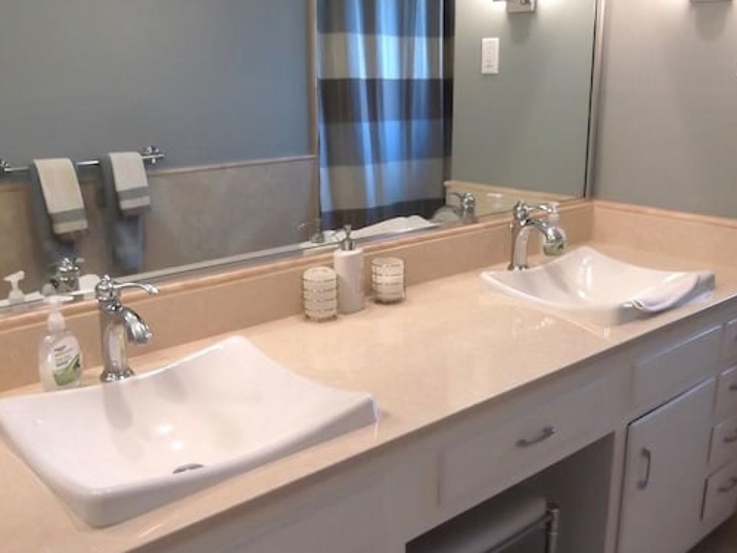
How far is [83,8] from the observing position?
1.67 meters

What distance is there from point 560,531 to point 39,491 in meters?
1.22

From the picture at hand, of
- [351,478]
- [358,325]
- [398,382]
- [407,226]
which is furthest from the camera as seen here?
[407,226]

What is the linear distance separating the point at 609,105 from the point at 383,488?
156 centimetres

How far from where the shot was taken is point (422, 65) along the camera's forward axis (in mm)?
2126

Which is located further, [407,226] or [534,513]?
[407,226]

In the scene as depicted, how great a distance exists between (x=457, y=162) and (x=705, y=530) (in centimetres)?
118

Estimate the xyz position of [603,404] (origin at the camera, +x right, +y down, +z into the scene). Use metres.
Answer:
(0.47, 0.26, 1.59)

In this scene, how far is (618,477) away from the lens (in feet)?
5.55

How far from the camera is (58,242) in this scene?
1539mm

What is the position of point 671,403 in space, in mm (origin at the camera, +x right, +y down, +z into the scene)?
(687, 288, 1791)

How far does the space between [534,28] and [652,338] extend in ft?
3.53

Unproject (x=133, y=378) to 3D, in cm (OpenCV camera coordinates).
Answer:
(-39, 17, 133)

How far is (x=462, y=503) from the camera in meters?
1.33

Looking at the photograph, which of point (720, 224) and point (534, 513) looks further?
point (720, 224)

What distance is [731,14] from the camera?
2014mm

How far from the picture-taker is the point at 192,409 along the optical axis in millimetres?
1353

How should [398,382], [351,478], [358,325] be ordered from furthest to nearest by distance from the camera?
[358,325] → [398,382] → [351,478]

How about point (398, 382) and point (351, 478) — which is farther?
point (398, 382)

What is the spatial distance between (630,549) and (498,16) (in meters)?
1.45

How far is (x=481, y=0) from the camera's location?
2195 mm

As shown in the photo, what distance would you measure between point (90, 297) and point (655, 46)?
1.63m

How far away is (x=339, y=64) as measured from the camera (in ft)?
6.45
